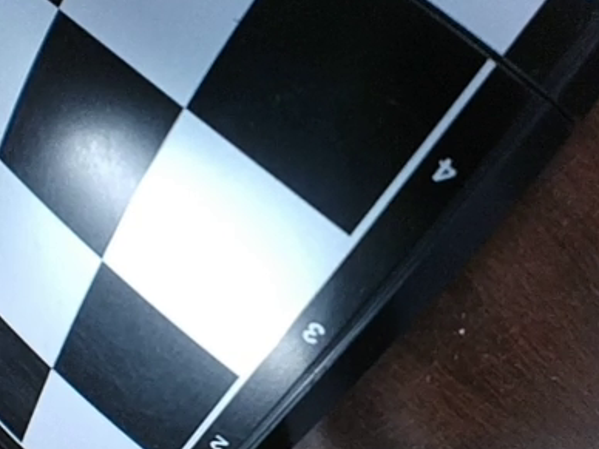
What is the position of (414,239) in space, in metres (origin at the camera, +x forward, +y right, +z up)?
(0.072, 0.016, -0.002)

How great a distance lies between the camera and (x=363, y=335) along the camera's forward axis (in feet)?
0.255

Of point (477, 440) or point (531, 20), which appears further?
point (477, 440)

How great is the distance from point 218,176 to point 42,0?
0.154 feet

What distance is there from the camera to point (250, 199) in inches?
3.05

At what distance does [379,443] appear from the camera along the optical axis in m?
0.100

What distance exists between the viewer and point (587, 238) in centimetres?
7.9

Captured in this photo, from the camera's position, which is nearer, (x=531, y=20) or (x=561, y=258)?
(x=531, y=20)

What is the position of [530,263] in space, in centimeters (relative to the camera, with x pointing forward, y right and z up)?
(8.3, 3.9, -0.7)

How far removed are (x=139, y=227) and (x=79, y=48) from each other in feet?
0.105

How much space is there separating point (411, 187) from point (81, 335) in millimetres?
68

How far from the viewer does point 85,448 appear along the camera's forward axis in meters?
0.103

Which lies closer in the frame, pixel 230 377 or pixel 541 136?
pixel 541 136

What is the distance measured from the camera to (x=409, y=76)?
0.219 ft

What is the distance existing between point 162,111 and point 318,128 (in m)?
0.025

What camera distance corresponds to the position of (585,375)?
8.5 cm

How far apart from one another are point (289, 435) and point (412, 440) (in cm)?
2.8

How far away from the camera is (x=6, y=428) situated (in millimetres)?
111

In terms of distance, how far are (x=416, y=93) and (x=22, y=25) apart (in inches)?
2.79

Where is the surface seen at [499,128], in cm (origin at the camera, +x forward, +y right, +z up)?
(6.5, 2.6, 1.3)

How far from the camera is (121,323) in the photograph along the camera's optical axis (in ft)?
0.296
